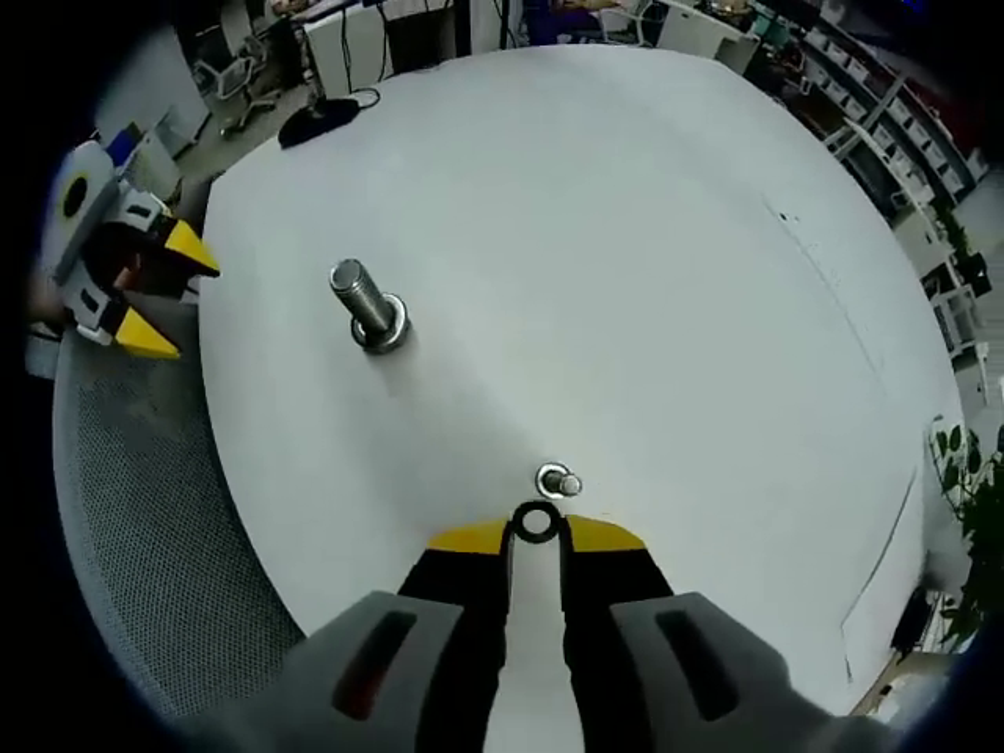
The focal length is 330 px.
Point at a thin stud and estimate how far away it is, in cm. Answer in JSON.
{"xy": [554, 482], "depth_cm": 17.9}
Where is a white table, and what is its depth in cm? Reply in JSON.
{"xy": [626, 234], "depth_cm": 23.4}
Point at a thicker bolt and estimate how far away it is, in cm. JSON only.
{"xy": [372, 305], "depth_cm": 15.7}
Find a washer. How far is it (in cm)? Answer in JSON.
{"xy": [537, 523], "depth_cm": 17.1}
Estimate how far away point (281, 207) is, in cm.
23.3
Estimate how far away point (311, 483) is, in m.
0.170
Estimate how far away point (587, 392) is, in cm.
19.6
